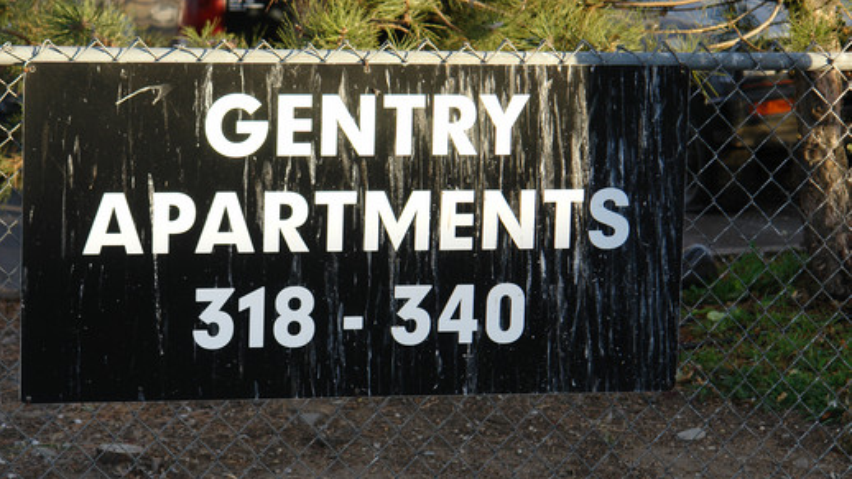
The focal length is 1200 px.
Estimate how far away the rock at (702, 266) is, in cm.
665.6
